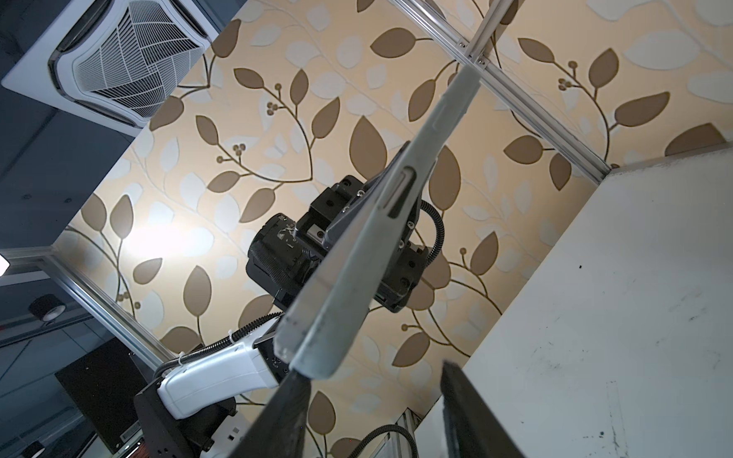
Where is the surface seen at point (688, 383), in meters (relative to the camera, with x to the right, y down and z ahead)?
(0.326, 0.146, 0.280)

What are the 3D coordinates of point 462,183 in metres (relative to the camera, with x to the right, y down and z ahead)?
(0.239, -0.105, 0.687)

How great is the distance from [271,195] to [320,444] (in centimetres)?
58.2

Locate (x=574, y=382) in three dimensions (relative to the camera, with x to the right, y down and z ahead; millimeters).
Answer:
(286, 196, 383)

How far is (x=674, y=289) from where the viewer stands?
1.140ft

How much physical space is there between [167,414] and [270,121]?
0.563 metres

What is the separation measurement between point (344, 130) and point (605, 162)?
0.623 meters

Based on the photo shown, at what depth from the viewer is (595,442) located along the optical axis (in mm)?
318

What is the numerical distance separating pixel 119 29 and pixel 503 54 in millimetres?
1783

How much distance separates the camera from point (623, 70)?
462mm

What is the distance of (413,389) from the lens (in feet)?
2.282

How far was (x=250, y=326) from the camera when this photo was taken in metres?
0.352

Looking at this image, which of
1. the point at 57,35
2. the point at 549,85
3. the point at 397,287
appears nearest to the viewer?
the point at 397,287

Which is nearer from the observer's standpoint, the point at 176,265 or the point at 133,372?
the point at 176,265

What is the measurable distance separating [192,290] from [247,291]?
134 mm

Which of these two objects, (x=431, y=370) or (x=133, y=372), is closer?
(x=431, y=370)

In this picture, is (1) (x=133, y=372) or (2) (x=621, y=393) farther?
(1) (x=133, y=372)

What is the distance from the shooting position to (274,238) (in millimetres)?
300

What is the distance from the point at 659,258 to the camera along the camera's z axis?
0.390m

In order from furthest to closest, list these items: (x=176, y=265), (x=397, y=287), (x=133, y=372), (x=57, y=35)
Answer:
1. (x=57, y=35)
2. (x=133, y=372)
3. (x=176, y=265)
4. (x=397, y=287)

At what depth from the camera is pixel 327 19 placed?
0.679m

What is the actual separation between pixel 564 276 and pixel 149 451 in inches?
28.03

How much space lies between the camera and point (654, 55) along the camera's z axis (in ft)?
1.356
